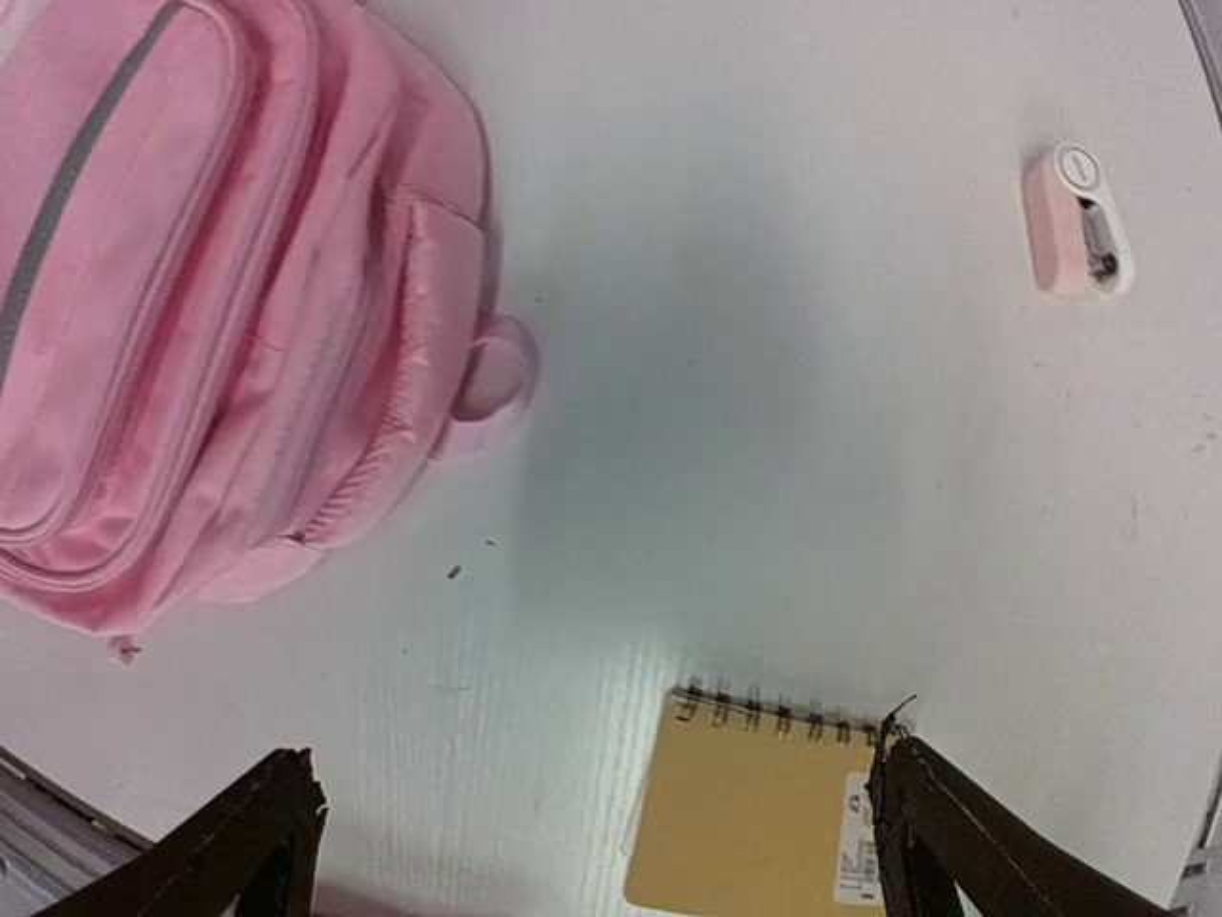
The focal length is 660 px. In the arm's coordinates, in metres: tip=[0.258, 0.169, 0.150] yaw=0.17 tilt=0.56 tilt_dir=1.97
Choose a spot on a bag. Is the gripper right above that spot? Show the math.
Bag: at (191, 287)
Spot straight below the gripper: (653, 628)
Error right in the picture ≈ -0.141 m
Error up in the picture ≈ 0.119 m
Picture right, in the arm's axes = (cos(yaw), sin(yaw)) = (cos(0.17), sin(0.17)) = (0.986, 0.169)
Picture up, in the arm's axes = (-sin(yaw), cos(yaw)) = (-0.169, 0.986)
Move = error right × picture right + error up × picture up = -0.141 × (0.986, 0.169) + 0.119 × (-0.169, 0.986) = (-0.159, 0.094) m
Target = tip + move = (0.258, 0.169) + (-0.159, 0.094) = (0.099, 0.263) m
Distance to move = √((-0.159)² + 0.094²) = 0.185 m
Lined up (within 0.02 m)? 0.185 ≥ 0.02, so no
